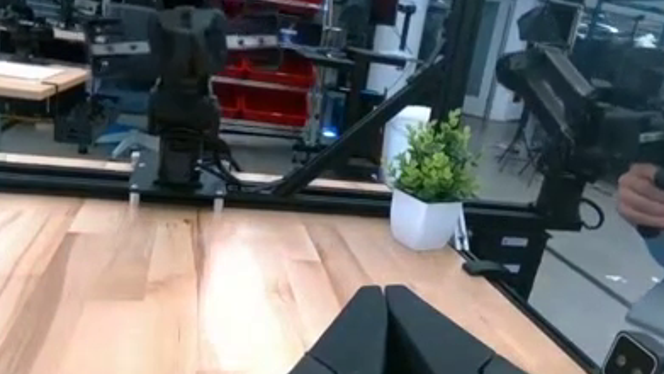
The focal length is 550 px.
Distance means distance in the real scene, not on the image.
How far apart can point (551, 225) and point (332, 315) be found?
55.2 centimetres

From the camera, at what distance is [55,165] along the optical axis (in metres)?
0.789

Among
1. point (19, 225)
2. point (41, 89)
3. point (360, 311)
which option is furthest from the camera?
point (41, 89)

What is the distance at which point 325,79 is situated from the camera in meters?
3.814

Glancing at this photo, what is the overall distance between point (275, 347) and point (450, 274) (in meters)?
0.285

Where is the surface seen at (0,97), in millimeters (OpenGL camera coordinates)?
(-1374, 367, -2305)

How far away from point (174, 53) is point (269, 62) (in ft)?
0.362

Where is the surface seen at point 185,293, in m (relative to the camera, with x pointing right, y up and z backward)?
(-0.139, -0.101, -0.519)

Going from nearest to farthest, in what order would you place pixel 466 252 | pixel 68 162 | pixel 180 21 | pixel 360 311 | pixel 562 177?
pixel 360 311 < pixel 180 21 < pixel 466 252 < pixel 68 162 < pixel 562 177

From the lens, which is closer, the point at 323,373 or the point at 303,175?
the point at 323,373

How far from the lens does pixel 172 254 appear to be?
0.595m

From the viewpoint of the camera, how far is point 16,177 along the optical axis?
0.718 metres

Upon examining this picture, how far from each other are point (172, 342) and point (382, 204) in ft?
1.513

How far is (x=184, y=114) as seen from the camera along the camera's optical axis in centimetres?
70.4

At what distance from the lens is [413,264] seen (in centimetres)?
67.3

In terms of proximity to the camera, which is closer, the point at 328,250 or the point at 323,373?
the point at 323,373

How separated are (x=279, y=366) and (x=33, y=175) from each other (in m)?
0.497

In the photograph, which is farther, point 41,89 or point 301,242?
point 41,89

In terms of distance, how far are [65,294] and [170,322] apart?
0.102m

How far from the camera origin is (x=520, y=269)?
3.031 ft

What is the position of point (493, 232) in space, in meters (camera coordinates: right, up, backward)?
(0.262, -0.074, -0.890)

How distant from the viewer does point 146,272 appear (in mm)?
546

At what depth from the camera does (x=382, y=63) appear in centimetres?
365.4
